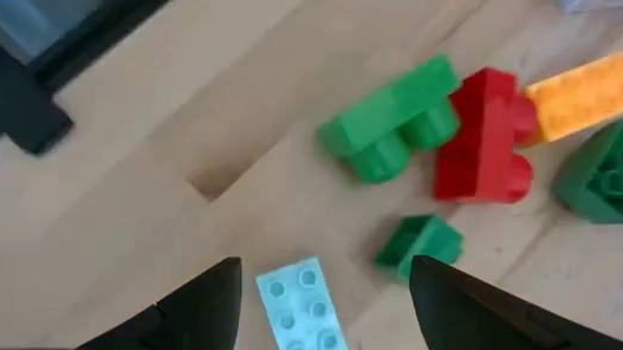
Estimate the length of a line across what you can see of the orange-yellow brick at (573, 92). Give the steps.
True size: about 3.1 cm
Edge pixels: (566, 72), (587, 127)
Apparent size = sqrt((587 - 566)^2 + (127 - 72)^2) = 59 px
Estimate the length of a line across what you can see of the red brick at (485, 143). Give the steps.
True size: about 6.4 cm
Edge pixels: (482, 200), (491, 67)
Apparent size = sqrt((491 - 482)^2 + (200 - 67)^2) = 133 px
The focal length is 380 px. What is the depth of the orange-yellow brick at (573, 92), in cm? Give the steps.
Distance from the camera = focal length * true size / apparent size = 380 * 3.1 / 59 = 20.0 cm
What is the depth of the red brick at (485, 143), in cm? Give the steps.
Distance from the camera = focal length * true size / apparent size = 380 * 6.4 / 133 = 18.3 cm
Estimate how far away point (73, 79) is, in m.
0.19
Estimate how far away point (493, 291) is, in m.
0.08
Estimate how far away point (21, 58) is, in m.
0.18
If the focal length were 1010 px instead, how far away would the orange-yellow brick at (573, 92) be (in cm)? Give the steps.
Distance from the camera = focal length * true size / apparent size = 1010 * 3.1 / 59 = 53.1 cm
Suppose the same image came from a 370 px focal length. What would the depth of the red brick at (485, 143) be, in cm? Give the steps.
Distance from the camera = focal length * true size / apparent size = 370 * 6.4 / 133 = 17.8 cm
